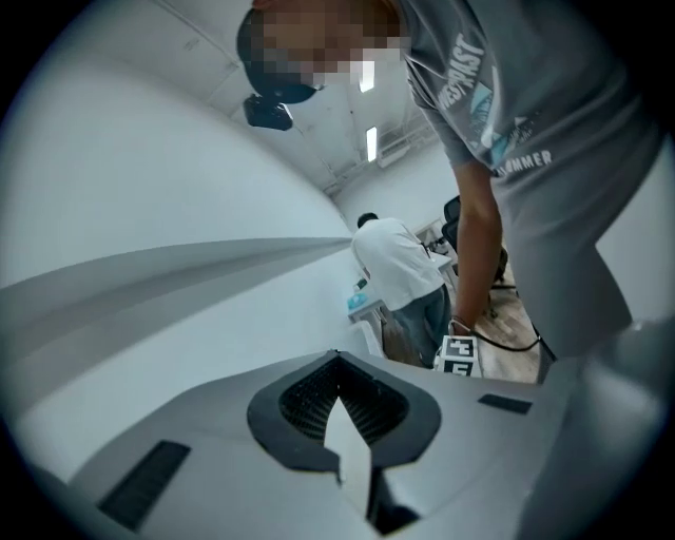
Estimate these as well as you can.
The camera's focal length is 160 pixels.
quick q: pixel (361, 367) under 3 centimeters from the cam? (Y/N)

N.

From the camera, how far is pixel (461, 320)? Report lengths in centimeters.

28.1 centimeters.

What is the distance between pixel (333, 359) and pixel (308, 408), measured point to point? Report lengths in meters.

0.033 meters.

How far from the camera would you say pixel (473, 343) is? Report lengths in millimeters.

227 millimeters.

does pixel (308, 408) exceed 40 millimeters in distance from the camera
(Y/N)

Y.

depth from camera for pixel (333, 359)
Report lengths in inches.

3.7 inches.

